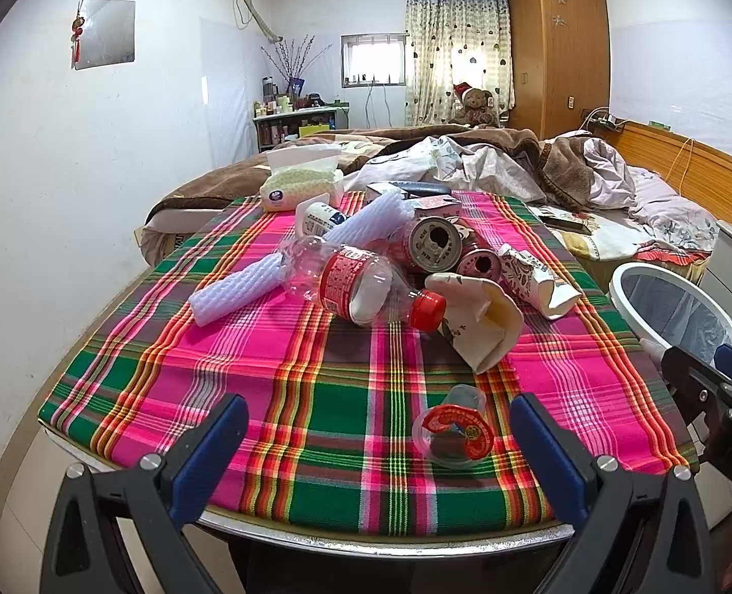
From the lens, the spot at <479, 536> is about 12 cm away.
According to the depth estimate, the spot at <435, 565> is 11 cm from the camera.
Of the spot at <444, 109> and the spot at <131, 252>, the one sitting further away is the spot at <444, 109>.
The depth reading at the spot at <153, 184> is 127 cm.
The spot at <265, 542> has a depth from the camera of 12 cm.
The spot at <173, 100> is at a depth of 124 cm.
